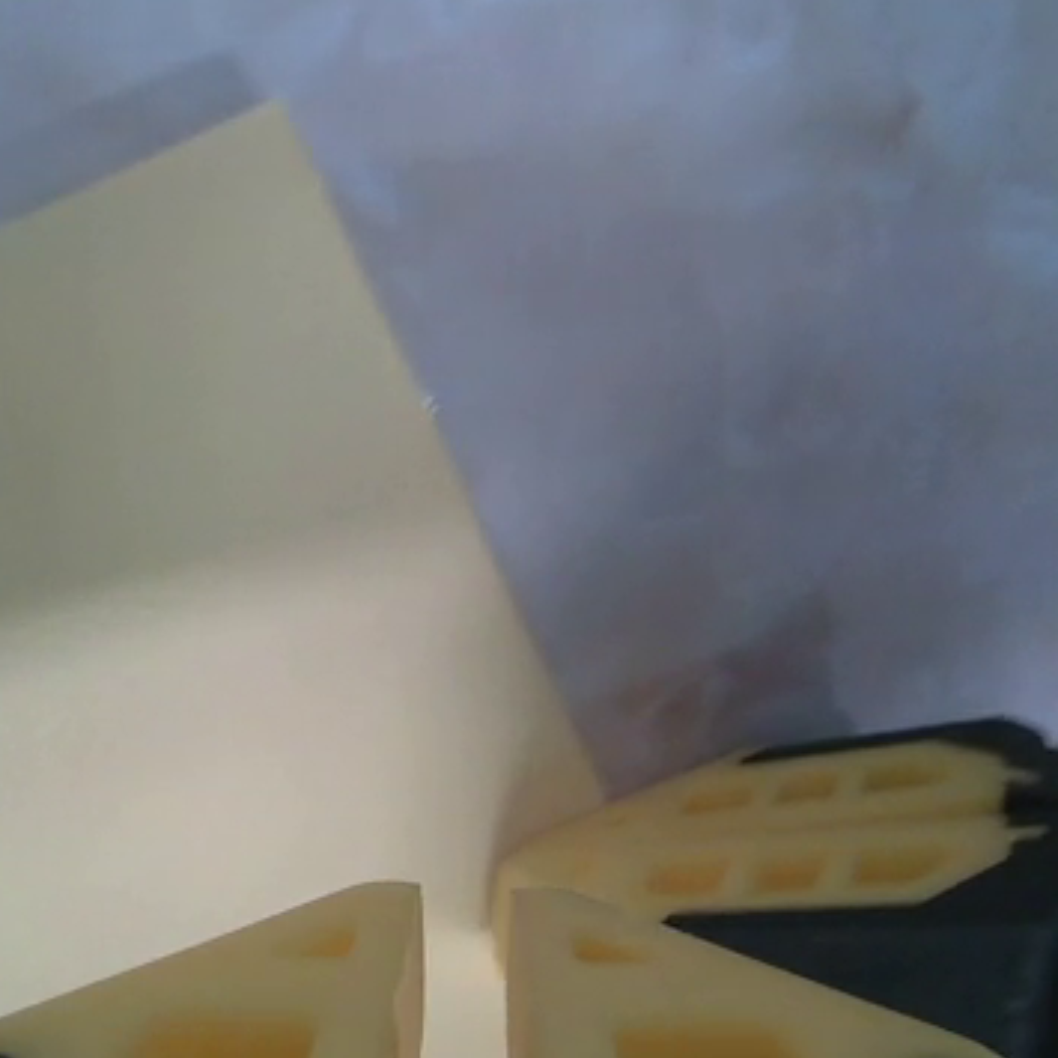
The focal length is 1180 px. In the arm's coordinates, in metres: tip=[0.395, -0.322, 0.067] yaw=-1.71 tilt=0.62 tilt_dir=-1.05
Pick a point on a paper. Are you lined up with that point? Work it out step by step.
Paper: at (67, 627)
Spot straight below the gripper: (259, 769)
Offset right in the picture ≈ -0.022 m
Offset up in the picture ≈ 0.018 m
Picture right, in the arm's axes = (cos(yaw), sin(yaw)) = (cos(-1.71), sin(-1.71)) = (-0.139, -0.990)
Picture up, in the arm's axes = (-sin(yaw), cos(yaw)) = (0.990, -0.139)
Move = offset right · picture right + offset up · picture up = -0.022 · (-0.139, -0.990) + 0.018 · (0.990, -0.139) = (0.021, 0.019) m
Goal = tip + move = (0.395, -0.322) + (0.021, 0.019) = (0.416, -0.303) m
Distance to move = √(0.021² + 0.019²) = 0.028 m
Lined up (within 0.02 m)? 0.028 ≥ 0.02, so no
